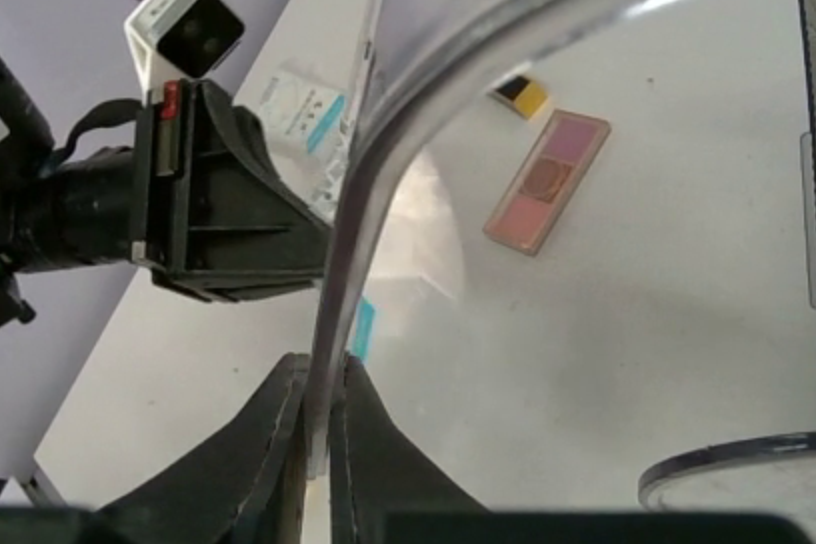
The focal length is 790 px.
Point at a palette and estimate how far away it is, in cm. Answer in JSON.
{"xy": [571, 141], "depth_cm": 54.7}
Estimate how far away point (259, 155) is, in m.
0.38
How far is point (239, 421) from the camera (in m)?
0.10
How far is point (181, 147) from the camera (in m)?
0.36
